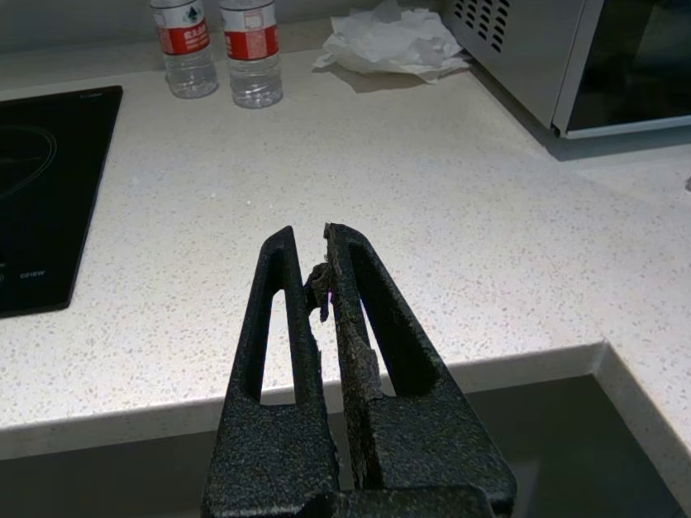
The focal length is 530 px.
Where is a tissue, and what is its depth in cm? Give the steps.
Position in the image: (393, 41)
Endpoints: (333, 29), (461, 47)
Size in pixels = sqrt((461 - 333)^2 + (47 - 29)^2) = 129 px
Actual size: about 17.3 cm
Depth = focal length * actual size / size in pixels = 530 * 17.3 / 129 = 71.1 cm
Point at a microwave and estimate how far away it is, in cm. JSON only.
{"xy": [627, 43], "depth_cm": 44.7}
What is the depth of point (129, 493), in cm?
45.5
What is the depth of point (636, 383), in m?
0.34
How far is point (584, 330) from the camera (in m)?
0.37
